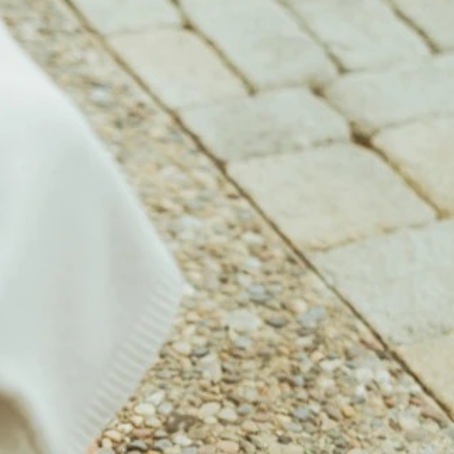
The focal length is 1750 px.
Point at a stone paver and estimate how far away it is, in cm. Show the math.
Location: (331, 196)
Endpoints: (232, 177), (432, 210)
Size in pixels = sqrt((432 - 232)**2 + (210 - 177)**2) = 203 px
Real size ~ 18.6 cm
Distance from the camera = focal length * real size / size in pixels = 1750 * 18.6 / 203 = 160.3 cm
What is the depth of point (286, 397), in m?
1.428
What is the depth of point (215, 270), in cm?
154.3
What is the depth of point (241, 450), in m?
1.385
